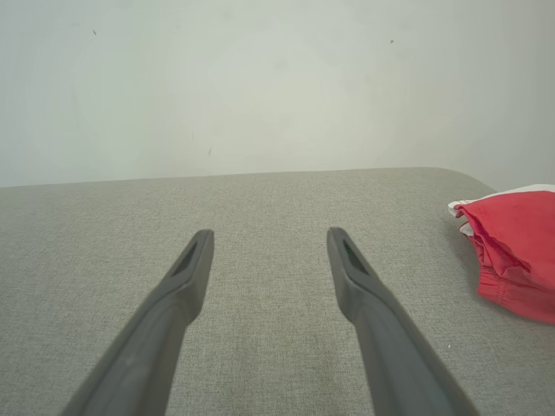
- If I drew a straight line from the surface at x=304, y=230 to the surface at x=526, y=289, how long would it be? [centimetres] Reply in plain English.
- The surface at x=526, y=289 lies at a distance from the surface at x=304, y=230 of about 19.4 cm.
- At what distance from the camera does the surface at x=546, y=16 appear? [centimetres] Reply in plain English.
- The surface at x=546, y=16 appears at a camera distance of 51.6 cm.
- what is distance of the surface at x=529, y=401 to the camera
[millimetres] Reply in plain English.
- From where the picture was taken, the surface at x=529, y=401 is about 157 mm away.
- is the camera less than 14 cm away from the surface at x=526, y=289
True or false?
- False.
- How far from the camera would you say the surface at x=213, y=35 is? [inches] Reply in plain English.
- In this image, the depth of the surface at x=213, y=35 is roughly 21.5 in.
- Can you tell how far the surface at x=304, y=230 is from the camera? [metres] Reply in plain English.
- The distance between the lens and the surface at x=304, y=230 is 0.307 m.
